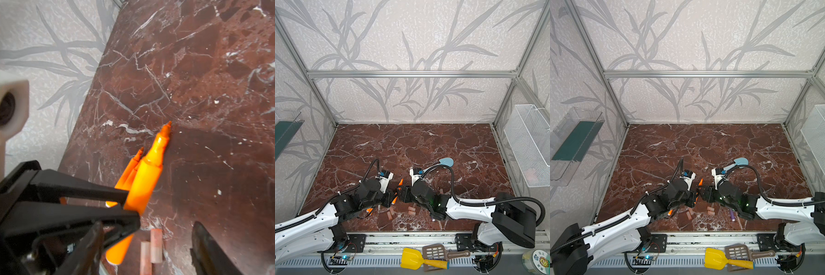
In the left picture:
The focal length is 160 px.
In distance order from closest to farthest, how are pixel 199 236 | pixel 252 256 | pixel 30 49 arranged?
pixel 199 236, pixel 252 256, pixel 30 49

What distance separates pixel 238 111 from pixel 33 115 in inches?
23.65

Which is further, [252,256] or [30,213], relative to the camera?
[252,256]

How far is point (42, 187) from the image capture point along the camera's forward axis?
12.1 centimetres

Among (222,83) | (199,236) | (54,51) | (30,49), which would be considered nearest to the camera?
(199,236)

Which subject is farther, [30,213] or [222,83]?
[222,83]

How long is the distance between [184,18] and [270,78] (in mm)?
231

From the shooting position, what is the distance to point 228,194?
174 mm

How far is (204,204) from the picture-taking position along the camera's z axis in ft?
0.616

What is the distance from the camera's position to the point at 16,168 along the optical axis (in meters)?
0.139

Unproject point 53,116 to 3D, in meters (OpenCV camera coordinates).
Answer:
(-0.303, -0.071, 0.592)

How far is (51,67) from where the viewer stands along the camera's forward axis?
1.862ft

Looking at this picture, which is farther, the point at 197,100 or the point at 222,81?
the point at 197,100

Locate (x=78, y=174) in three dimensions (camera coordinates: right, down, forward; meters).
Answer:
(-0.159, 0.095, 0.441)

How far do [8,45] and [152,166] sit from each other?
0.616 m

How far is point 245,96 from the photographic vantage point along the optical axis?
0.630ft

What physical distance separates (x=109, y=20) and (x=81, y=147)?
1.711 feet

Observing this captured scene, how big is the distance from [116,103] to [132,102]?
2.75 inches

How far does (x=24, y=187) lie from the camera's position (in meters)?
0.117

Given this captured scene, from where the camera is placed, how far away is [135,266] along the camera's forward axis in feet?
0.753

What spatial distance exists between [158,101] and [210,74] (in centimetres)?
10.0

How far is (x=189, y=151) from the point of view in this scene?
225 millimetres

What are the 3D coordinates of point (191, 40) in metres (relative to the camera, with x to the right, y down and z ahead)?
(0.101, -0.170, 0.292)
